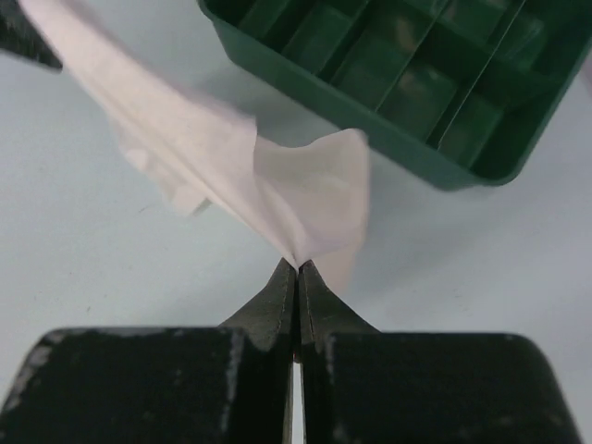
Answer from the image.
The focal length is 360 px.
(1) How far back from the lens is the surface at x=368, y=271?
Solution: 35.0 cm
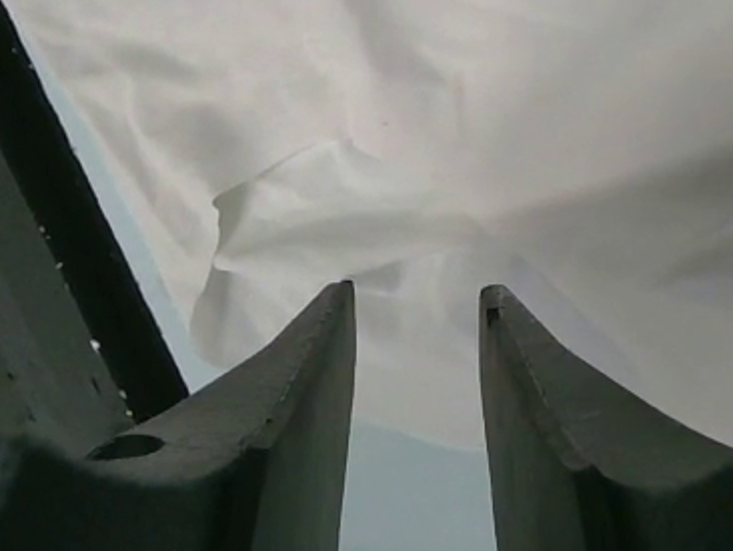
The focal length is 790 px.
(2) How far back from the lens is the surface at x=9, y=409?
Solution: 34.5 cm
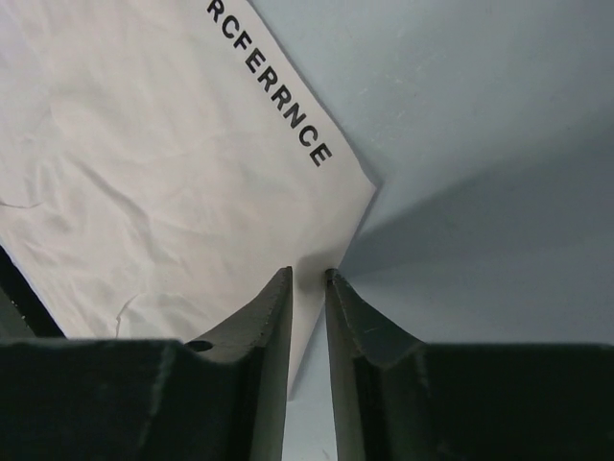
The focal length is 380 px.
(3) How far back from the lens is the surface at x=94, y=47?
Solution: 17.1 cm
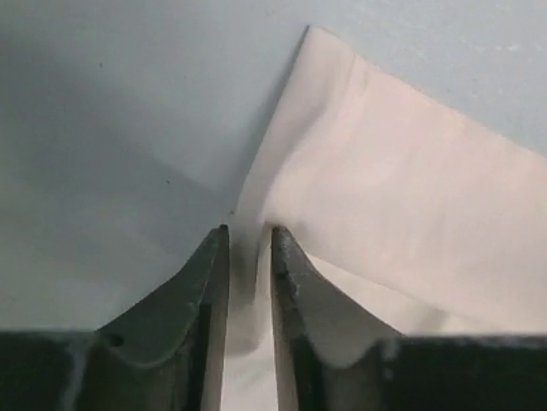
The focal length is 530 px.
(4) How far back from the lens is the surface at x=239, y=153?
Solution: 15.7 cm
